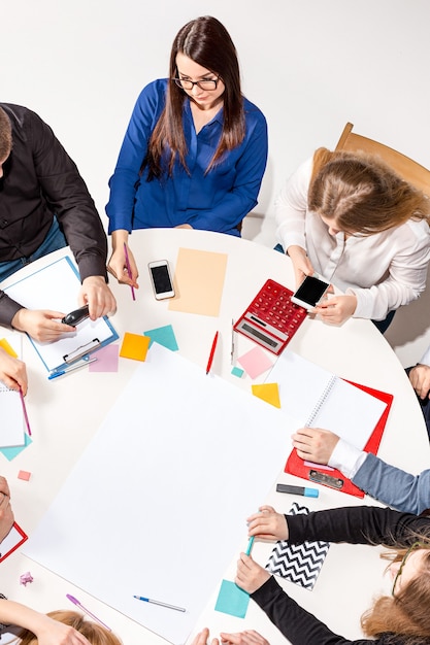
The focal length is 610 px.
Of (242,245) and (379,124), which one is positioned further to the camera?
(379,124)

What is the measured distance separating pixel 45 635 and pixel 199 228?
4.17 feet

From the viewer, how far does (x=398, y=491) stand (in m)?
1.42

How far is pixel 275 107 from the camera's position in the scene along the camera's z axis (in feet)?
9.48

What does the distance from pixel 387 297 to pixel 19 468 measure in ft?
3.60

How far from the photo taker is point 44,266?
167 centimetres

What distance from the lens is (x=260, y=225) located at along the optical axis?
268cm

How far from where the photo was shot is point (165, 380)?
153cm

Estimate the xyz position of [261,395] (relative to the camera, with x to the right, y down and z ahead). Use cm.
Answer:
(12, 18, 153)

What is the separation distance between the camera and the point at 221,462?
145 centimetres

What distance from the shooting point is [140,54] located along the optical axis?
2.92 metres

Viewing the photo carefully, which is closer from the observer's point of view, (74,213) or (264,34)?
(74,213)

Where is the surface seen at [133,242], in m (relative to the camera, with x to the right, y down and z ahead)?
(-0.23, -0.23, 1.73)

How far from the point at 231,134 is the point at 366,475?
1.05 meters

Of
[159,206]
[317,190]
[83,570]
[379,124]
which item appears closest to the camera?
[83,570]

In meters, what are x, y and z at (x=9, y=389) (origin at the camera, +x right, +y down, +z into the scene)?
(-0.50, 0.17, 1.50)

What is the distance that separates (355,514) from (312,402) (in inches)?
11.3

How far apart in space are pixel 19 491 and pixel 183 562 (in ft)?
1.33

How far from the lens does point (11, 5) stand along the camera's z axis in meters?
2.94

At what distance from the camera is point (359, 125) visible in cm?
291

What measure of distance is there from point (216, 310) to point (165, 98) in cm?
68

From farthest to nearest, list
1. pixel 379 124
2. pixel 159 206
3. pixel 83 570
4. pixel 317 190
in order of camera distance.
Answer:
pixel 379 124
pixel 159 206
pixel 317 190
pixel 83 570

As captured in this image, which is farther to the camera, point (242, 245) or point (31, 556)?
point (242, 245)
